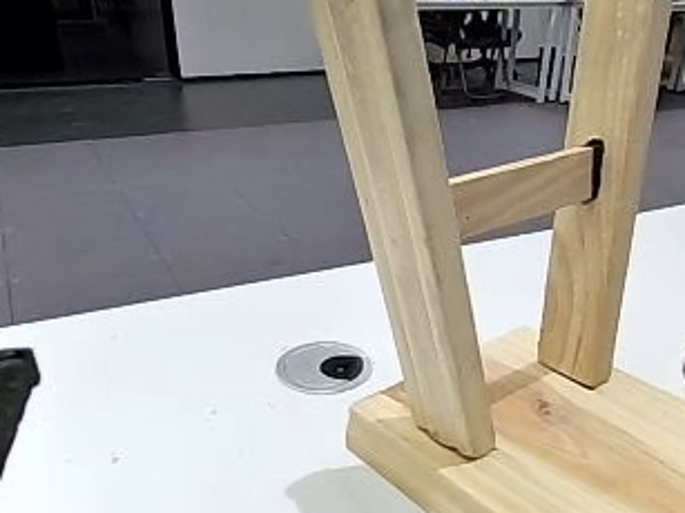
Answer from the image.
sensor-to-spot at x=616, y=108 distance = 28.7 cm
depth to the spot at x=56, y=422 = 37.0 cm
lens-to-spot at x=333, y=404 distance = 38.2 cm
